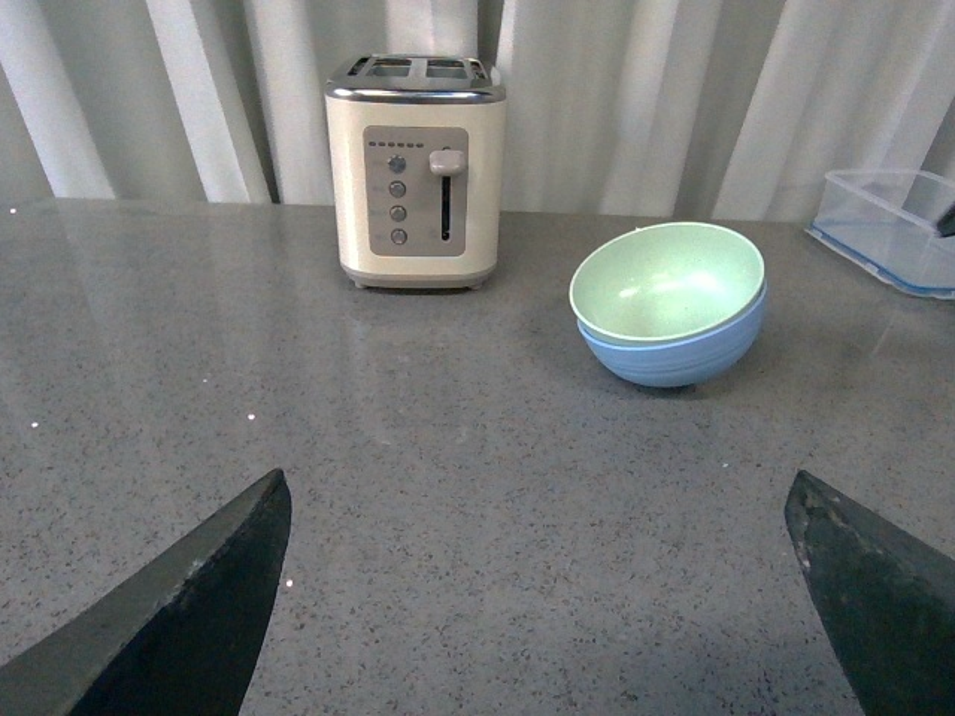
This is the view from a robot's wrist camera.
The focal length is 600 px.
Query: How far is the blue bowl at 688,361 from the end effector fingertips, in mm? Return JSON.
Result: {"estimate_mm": 328}
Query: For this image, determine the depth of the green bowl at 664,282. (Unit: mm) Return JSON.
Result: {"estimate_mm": 486}
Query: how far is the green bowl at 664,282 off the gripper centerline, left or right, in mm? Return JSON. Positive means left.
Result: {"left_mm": -145}
